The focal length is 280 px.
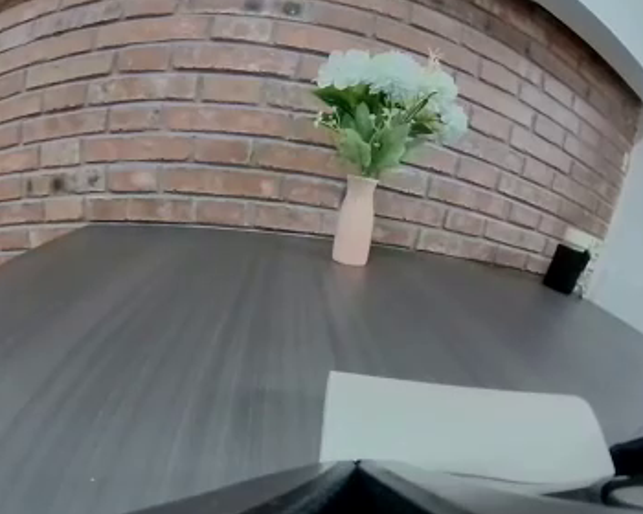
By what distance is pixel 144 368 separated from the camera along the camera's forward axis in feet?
0.501

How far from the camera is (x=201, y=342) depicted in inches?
7.41

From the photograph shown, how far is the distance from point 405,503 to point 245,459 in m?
0.076

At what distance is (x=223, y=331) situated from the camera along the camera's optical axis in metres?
0.205

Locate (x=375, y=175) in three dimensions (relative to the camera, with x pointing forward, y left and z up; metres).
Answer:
(0.382, -0.073, 0.114)

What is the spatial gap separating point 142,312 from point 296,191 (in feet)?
1.290

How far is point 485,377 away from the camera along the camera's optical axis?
0.184 metres

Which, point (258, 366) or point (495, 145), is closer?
point (258, 366)

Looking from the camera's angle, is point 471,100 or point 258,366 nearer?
point 258,366

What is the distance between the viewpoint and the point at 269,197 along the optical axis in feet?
1.807

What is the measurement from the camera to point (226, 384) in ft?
0.494

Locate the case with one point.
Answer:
(465,430)

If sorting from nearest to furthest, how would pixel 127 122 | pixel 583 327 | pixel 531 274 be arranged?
pixel 583 327 < pixel 127 122 < pixel 531 274

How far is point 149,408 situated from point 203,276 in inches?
7.71

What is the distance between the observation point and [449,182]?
0.580 meters

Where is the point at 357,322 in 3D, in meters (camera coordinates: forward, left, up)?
(0.247, -0.033, -0.059)

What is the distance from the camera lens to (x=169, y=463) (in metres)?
0.095

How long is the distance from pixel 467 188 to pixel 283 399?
0.614m
